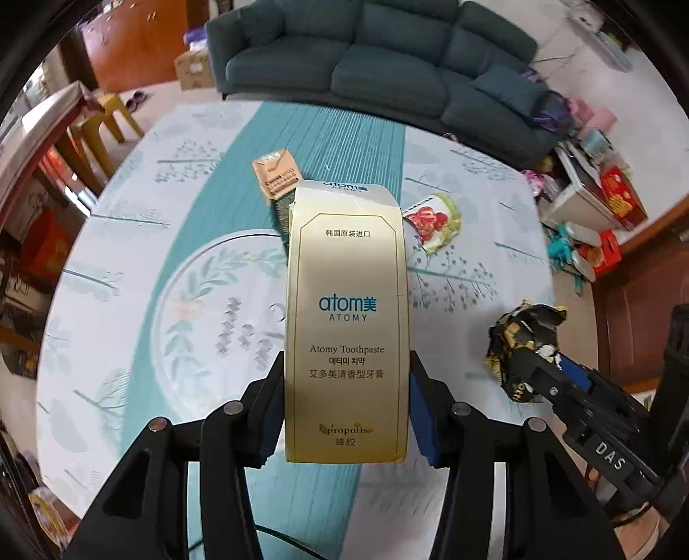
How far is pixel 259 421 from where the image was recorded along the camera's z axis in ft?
0.231

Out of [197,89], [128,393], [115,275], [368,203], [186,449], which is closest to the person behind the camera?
[186,449]

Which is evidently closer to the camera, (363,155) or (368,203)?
(368,203)

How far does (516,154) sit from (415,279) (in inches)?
56.15

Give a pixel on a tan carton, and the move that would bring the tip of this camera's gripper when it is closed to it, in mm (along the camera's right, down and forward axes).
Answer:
[278,175], offset (-58, -139, 85)

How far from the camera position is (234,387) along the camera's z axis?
19.6 cm

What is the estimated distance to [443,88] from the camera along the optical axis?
96.4 centimetres

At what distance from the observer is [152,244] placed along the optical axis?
0.227m

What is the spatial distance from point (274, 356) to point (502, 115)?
1.497 m

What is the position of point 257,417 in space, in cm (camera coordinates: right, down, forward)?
(-2.6, 3.8, 7.2)

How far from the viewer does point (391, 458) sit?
89 mm

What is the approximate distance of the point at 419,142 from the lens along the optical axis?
0.331 metres

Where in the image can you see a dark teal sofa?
[379, 56]

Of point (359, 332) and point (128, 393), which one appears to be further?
point (128, 393)

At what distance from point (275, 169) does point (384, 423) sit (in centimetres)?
21.8

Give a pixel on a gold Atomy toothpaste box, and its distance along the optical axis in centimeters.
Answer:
[347,302], 10.2 centimeters

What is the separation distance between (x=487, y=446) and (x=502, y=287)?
257 mm

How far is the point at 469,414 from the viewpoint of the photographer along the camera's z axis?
70mm

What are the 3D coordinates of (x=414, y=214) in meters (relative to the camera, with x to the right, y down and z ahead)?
(0.070, -0.077, 0.251)

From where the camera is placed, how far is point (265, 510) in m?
0.161
